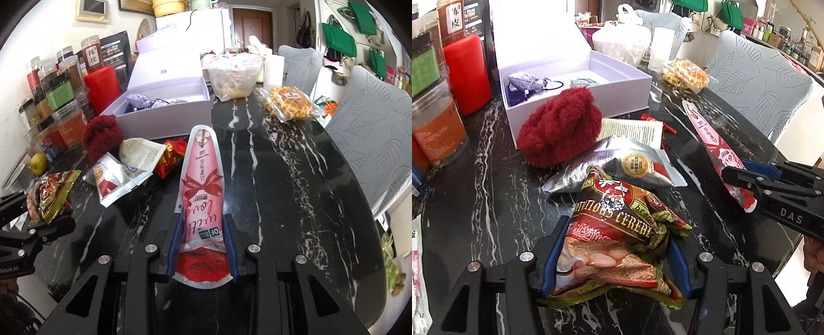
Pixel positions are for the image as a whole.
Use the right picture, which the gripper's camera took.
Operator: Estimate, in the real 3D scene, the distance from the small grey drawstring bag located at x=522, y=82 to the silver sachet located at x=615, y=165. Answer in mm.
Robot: 270 millimeters
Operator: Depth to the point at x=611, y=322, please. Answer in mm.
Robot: 106 millimeters
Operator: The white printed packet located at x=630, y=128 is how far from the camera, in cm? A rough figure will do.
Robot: 21 centimeters
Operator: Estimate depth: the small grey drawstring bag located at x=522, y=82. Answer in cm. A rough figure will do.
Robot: 29 centimeters
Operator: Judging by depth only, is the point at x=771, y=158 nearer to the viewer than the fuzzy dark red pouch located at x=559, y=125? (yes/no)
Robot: no
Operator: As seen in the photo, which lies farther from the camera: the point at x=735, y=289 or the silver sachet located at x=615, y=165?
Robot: the silver sachet located at x=615, y=165
